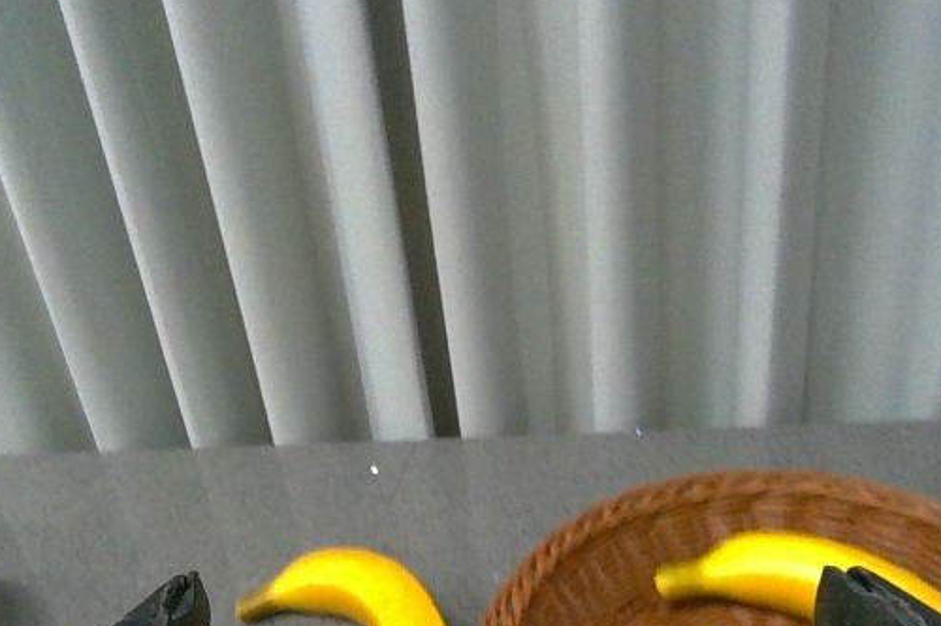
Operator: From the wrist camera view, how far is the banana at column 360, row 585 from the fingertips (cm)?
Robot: 32.3 cm
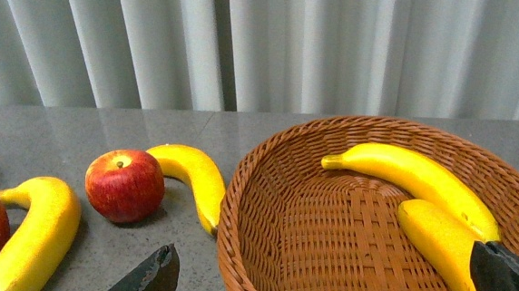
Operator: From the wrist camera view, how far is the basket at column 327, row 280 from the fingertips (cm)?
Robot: 19.3 cm
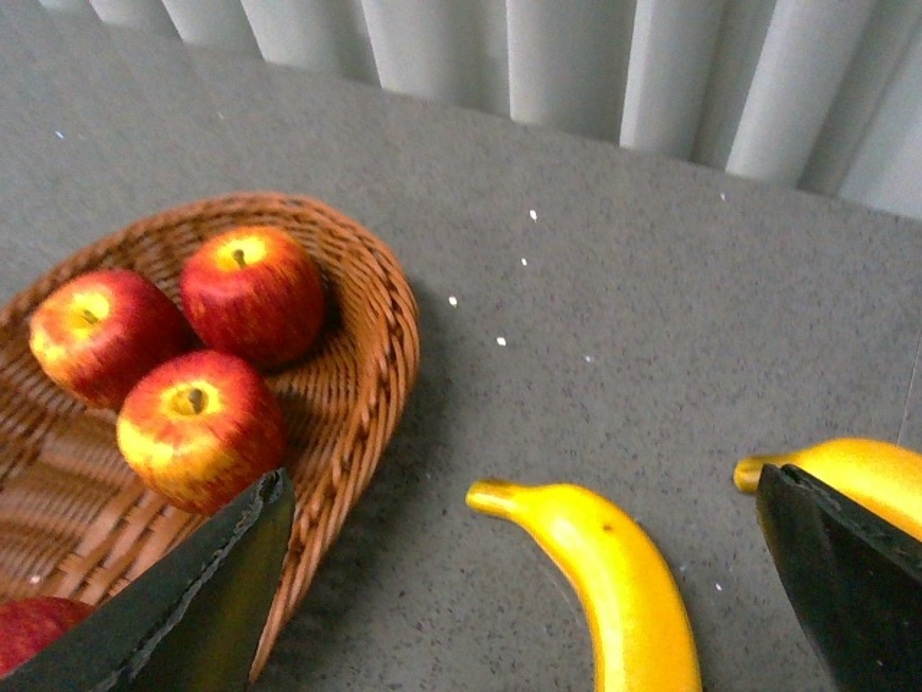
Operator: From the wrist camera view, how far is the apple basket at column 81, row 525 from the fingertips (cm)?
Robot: 28.1 cm
